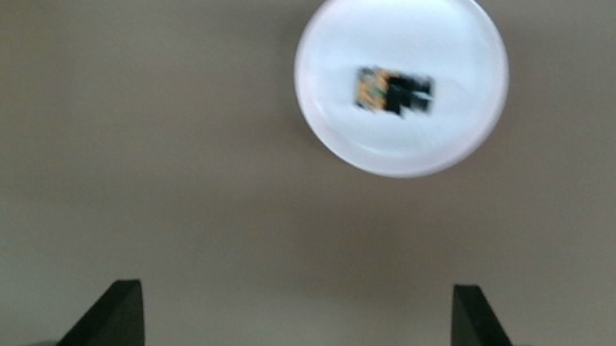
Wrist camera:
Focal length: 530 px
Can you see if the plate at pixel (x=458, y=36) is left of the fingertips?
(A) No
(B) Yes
A

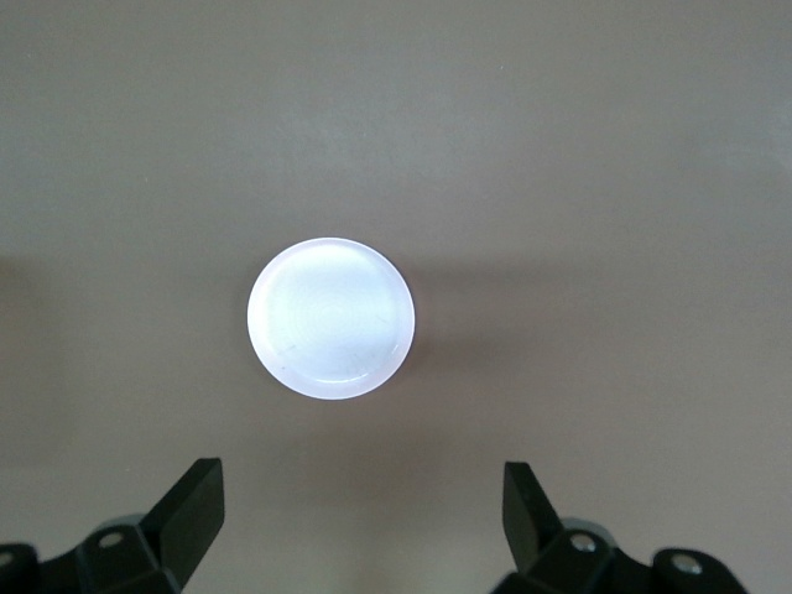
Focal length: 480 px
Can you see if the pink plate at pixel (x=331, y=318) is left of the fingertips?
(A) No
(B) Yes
B

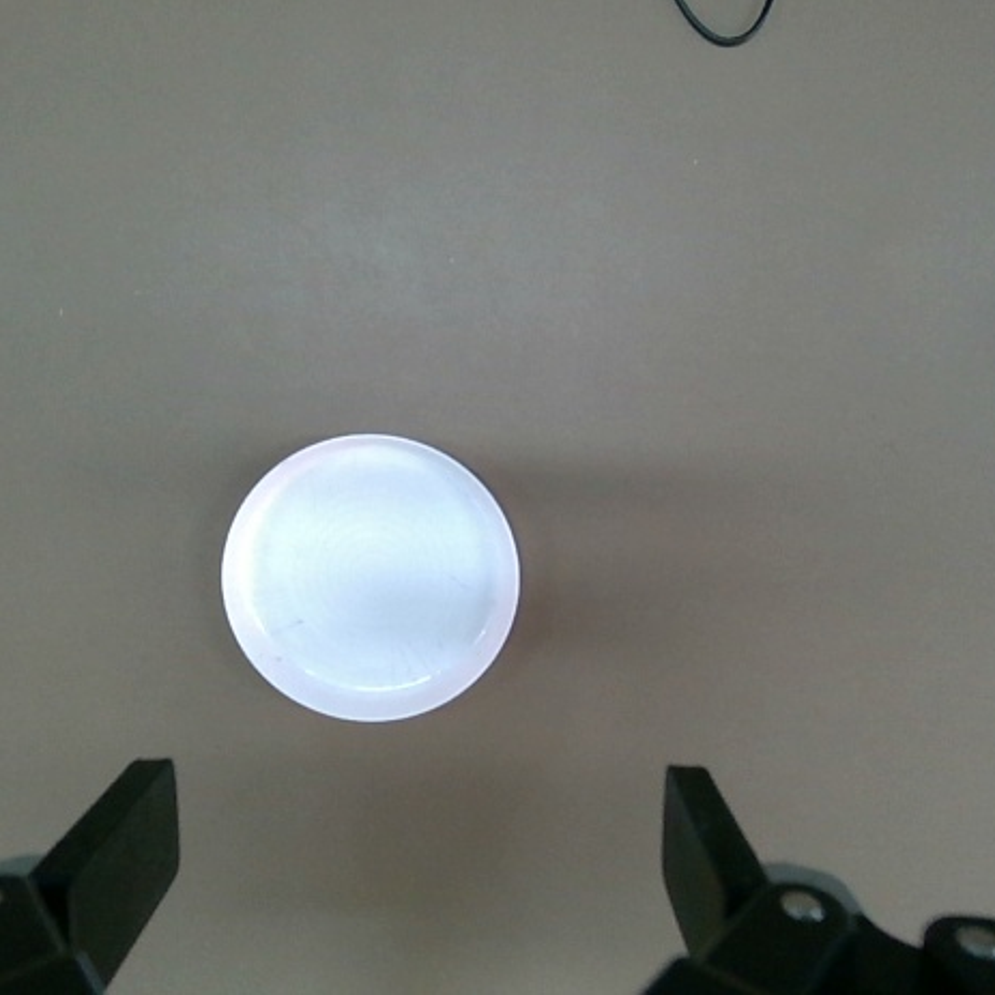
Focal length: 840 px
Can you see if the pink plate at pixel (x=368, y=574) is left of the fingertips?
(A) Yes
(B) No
A

